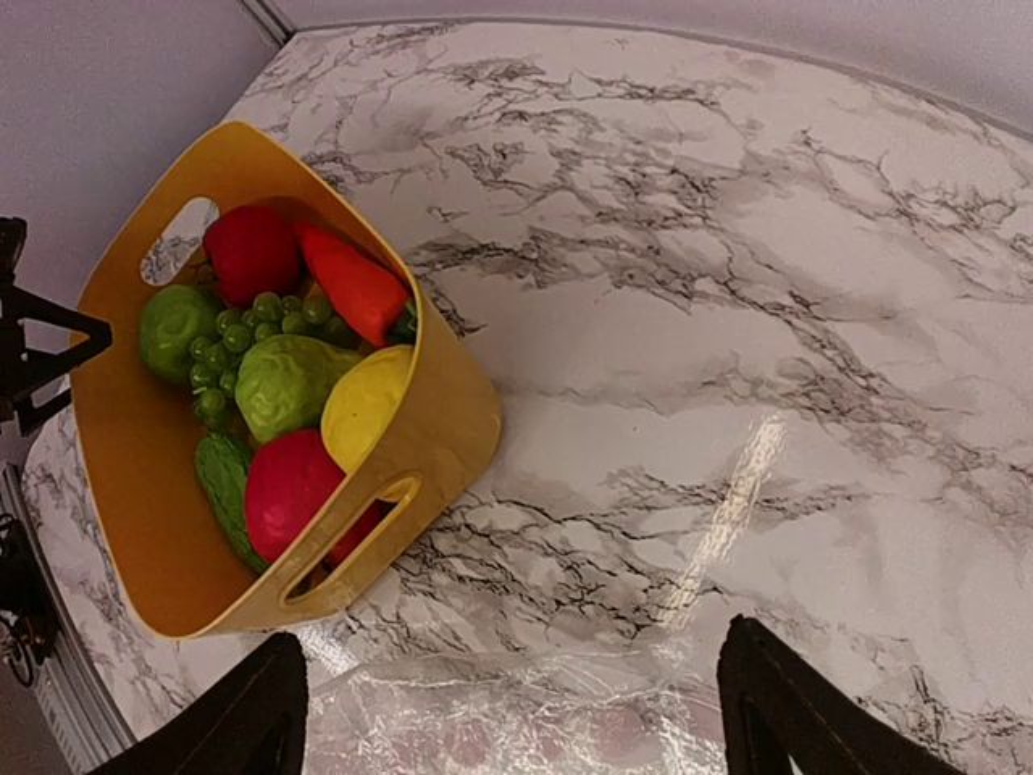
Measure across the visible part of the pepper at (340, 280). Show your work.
True size ≈ 3.5 cm
Edge pixels: (329, 298), (360, 252)
Size in pixels = √((360 - 329)² + (298 - 252)²) = 55 px
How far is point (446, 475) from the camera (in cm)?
25.8
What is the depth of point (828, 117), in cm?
29.0
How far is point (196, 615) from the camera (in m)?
0.233
